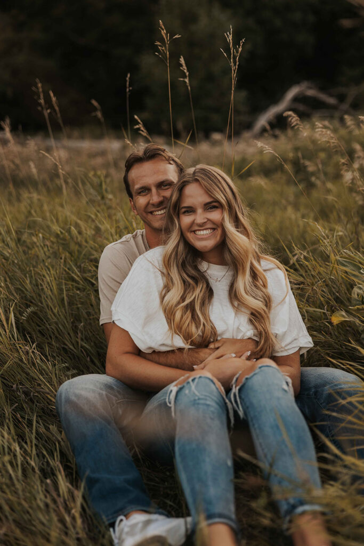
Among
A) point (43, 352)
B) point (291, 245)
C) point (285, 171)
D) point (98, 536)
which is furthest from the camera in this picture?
point (285, 171)

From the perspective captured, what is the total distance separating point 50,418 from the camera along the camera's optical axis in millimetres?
2383

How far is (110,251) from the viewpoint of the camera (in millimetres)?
2621

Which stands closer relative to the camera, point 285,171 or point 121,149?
point 285,171

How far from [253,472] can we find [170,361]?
0.56 m

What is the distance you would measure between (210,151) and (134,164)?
492 cm

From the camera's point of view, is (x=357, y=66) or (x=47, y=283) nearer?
(x=47, y=283)

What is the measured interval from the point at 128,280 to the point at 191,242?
1.08ft

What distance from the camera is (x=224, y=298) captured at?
7.56ft

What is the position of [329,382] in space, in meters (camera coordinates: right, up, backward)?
(0.60, -0.45, -2.12)

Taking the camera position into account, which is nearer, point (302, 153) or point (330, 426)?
point (330, 426)

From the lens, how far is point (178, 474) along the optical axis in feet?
5.61

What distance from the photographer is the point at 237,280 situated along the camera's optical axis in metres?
2.27

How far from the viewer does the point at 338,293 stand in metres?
2.71

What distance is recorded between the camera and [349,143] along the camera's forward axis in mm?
6785

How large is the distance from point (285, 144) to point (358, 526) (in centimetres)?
644

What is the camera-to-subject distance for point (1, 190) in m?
4.89

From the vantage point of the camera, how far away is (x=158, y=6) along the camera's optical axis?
685 inches

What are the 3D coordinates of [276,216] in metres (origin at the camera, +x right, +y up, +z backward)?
(0.80, 0.47, -4.37)

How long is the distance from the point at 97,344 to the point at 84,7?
19.1 m

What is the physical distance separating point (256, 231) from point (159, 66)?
530 inches

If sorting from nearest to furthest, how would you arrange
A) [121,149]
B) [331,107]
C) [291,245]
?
[291,245], [121,149], [331,107]

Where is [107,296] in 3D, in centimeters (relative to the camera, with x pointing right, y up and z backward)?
(-36, -12, -254)
